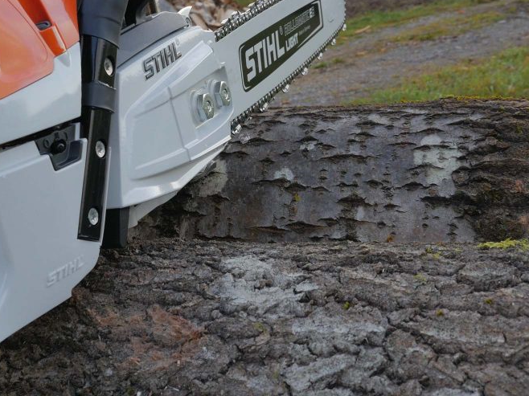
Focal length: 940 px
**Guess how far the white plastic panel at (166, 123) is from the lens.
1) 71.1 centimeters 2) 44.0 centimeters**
1)

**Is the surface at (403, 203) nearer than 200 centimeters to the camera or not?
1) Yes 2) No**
1)

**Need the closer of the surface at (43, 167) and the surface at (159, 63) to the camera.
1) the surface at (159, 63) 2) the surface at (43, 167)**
2)

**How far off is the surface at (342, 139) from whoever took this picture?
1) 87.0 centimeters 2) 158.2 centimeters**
1)

